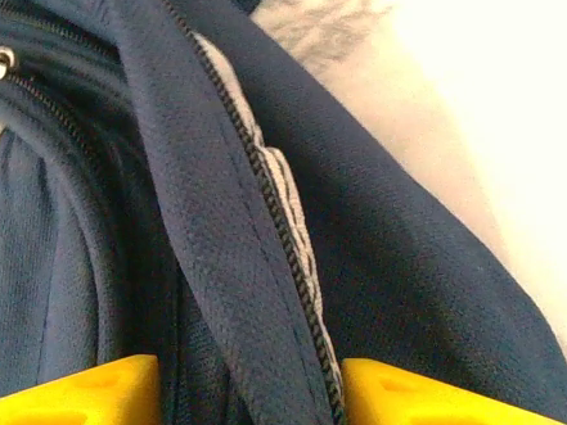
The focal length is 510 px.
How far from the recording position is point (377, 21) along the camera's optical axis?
126 mm

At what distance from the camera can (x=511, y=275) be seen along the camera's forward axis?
10.7 cm

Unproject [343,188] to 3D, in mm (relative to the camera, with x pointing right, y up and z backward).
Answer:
(13, 5, -112)

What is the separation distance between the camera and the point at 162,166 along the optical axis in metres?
0.083

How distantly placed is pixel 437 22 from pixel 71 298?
10.6 cm

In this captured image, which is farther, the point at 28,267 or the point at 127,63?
the point at 28,267

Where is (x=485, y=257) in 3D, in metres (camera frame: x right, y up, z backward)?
(0.041, -0.009, -0.107)

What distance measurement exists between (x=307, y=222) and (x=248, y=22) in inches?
2.03

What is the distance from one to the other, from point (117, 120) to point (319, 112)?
50mm

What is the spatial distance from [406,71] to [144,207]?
0.234 ft

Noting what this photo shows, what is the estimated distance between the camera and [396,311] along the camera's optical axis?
112mm

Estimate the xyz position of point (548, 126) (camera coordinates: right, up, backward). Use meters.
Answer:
(0.055, 0.018, -0.108)

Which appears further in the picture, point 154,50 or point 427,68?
point 427,68

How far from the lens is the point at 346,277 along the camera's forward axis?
117mm

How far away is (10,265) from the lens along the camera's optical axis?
0.123 m

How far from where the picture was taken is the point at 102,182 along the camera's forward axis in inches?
4.53

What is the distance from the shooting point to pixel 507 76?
11.1 centimetres

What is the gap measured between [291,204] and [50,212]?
2.49 inches

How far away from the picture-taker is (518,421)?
0.232ft

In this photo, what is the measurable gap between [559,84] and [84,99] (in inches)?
4.26
